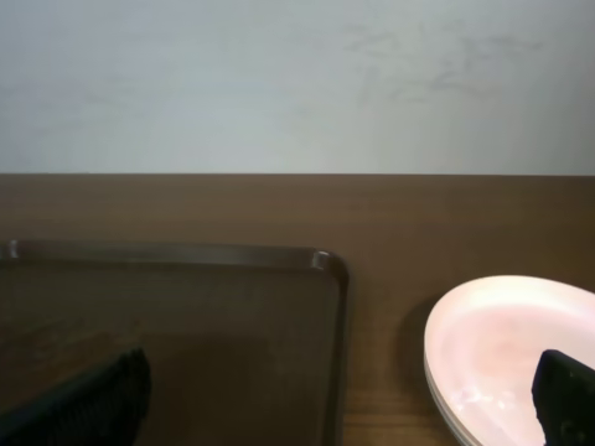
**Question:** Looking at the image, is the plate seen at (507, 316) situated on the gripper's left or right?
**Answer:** Right

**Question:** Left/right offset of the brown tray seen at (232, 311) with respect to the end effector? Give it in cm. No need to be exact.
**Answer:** Left by 10 centimetres

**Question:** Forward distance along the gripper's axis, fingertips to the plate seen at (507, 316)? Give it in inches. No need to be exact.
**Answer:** 8 inches

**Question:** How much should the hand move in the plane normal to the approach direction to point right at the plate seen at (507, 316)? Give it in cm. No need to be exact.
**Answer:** Right by 14 centimetres; down by 14 centimetres

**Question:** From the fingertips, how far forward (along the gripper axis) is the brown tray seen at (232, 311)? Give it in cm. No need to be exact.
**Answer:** 22 centimetres

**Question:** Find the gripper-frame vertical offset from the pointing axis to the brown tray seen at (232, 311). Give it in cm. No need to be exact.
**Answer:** Down by 15 centimetres

